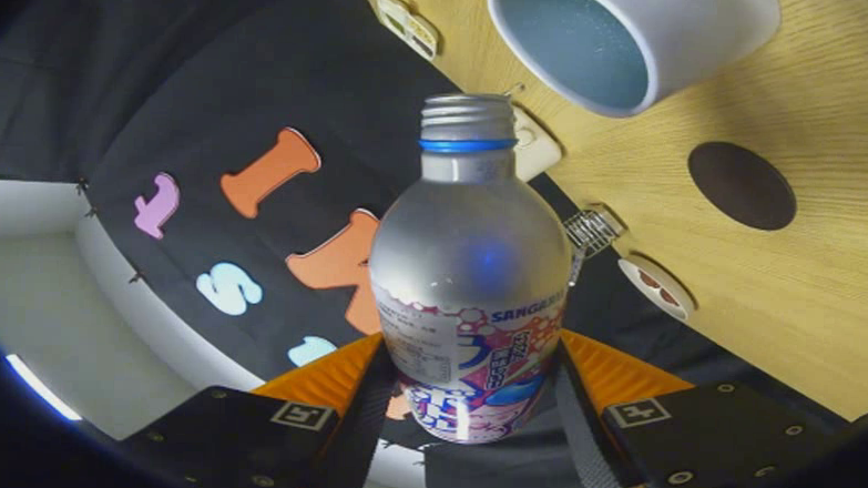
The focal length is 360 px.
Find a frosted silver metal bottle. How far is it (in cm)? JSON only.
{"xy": [468, 262], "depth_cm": 9.1}
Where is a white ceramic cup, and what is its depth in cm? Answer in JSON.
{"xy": [631, 14], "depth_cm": 6.8}
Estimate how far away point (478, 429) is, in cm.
11.8
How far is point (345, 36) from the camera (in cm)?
71.8
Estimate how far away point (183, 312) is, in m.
0.840
